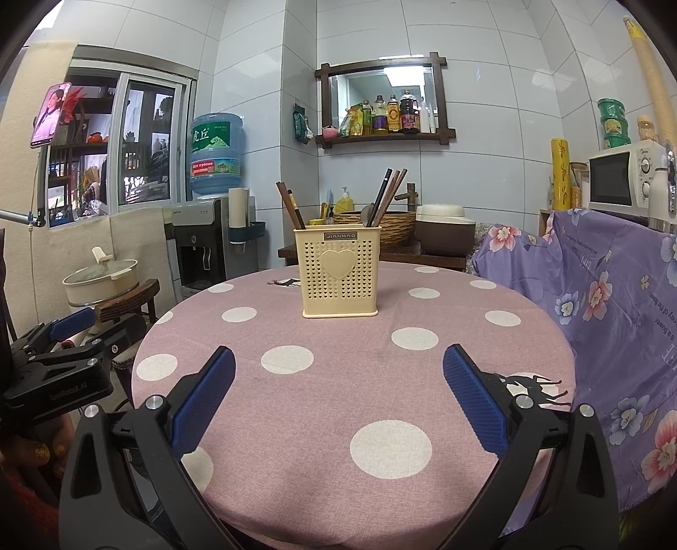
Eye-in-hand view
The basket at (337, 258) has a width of 0.131 metres.
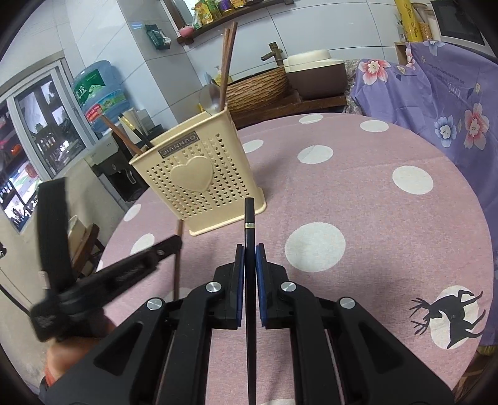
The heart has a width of 0.051 metres.
